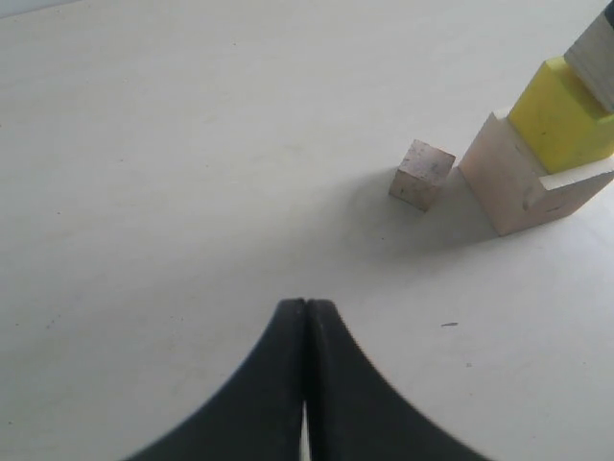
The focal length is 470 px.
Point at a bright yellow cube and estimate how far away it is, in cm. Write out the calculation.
Position in the image: (557, 115)
Opposite edges: (528, 84), (595, 159)
Span in the image = √((595 - 528)² + (159 - 84)²) = 101 px
Real span ≈ 7.5 cm
Distance = focal length · real span / span in the image = 470 · 7.5 / 101 = 34.9 cm
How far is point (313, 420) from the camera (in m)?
0.10
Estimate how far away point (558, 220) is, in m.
0.43
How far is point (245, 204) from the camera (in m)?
0.42
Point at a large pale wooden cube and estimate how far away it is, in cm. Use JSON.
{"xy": [521, 197], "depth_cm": 37.9}
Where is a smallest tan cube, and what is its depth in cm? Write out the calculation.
Position in the image: (423, 172)
Opposite edges: (408, 202), (434, 148)
Span in the image = √((434 - 408)² + (202 - 148)²) = 60 px
Real span ≈ 5.2 cm
Distance = focal length · real span / span in the image = 470 · 5.2 / 60 = 40.7 cm
